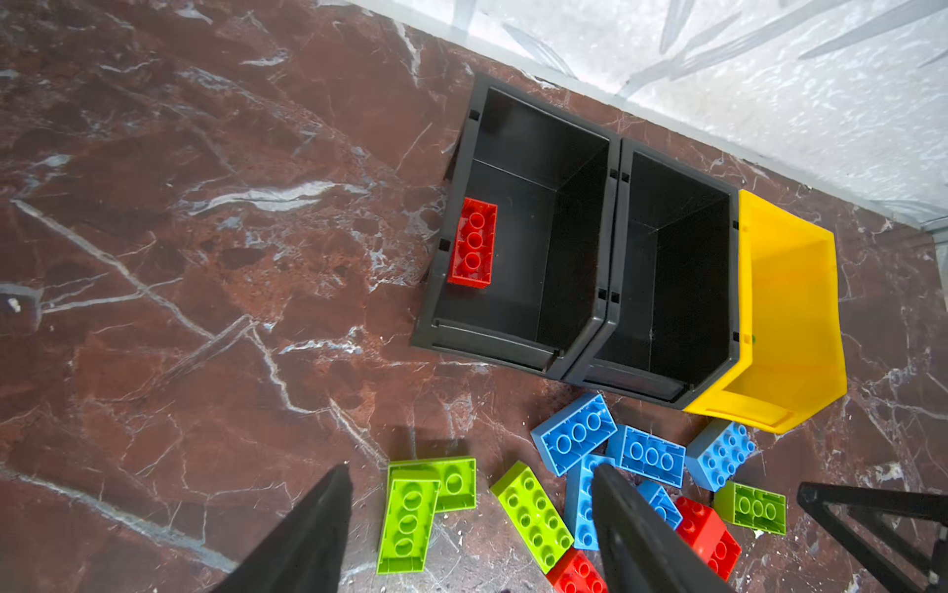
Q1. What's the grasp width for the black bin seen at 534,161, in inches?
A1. 4.7 in

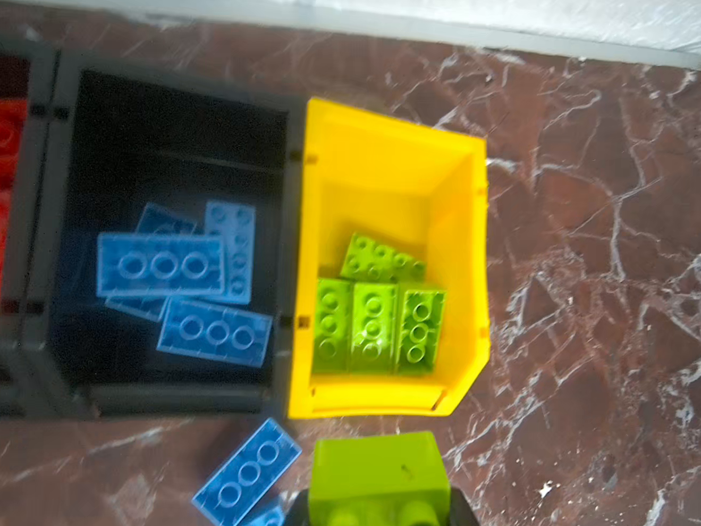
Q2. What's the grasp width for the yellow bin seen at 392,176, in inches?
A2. 4.7 in

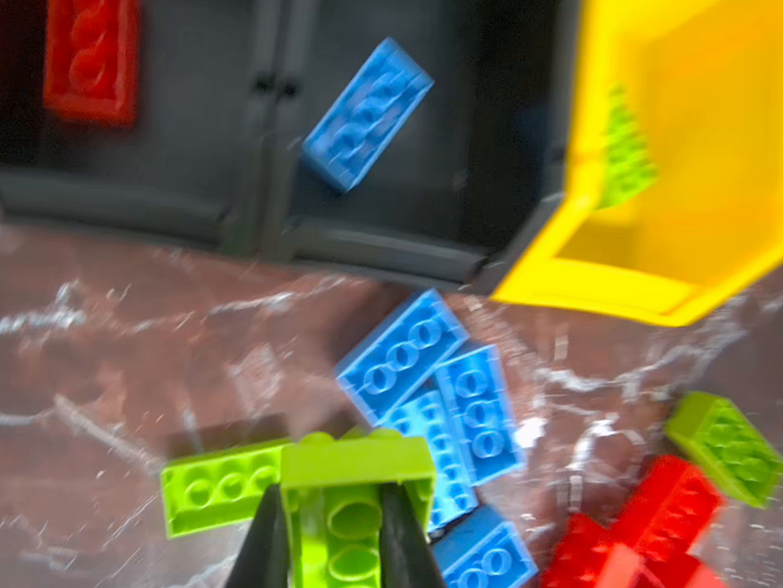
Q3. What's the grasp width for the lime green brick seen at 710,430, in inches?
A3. 1.6 in

